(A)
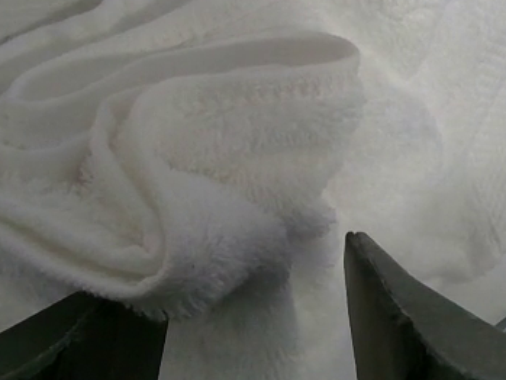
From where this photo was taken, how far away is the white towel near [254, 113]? About 140 mm from the camera.
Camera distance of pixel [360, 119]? 154 mm from the camera.
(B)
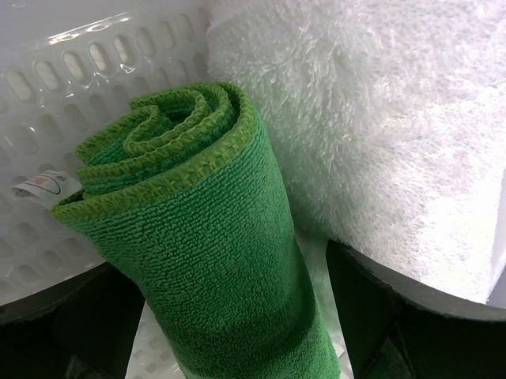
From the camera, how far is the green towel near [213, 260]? Roughly 87 mm.
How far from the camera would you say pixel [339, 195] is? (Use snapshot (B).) 120 mm.
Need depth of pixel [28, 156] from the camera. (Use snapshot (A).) It's about 130 mm away.
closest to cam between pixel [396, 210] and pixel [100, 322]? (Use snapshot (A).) Pixel [100, 322] is nearer.
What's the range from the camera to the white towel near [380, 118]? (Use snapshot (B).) The camera is 98 mm from the white towel near [380, 118].
